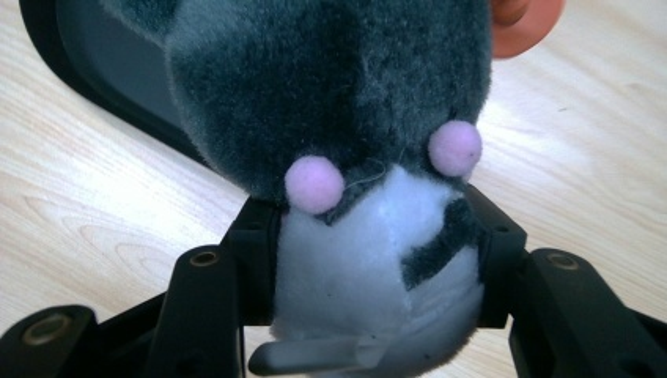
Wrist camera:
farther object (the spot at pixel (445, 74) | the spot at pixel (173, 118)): The spot at pixel (173, 118)
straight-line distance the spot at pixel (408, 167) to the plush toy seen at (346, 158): 14 millimetres
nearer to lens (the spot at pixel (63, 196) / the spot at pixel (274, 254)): The spot at pixel (274, 254)
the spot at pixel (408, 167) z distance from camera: 75 millimetres
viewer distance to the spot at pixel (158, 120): 247 millimetres
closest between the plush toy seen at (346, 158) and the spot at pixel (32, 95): The plush toy seen at (346, 158)
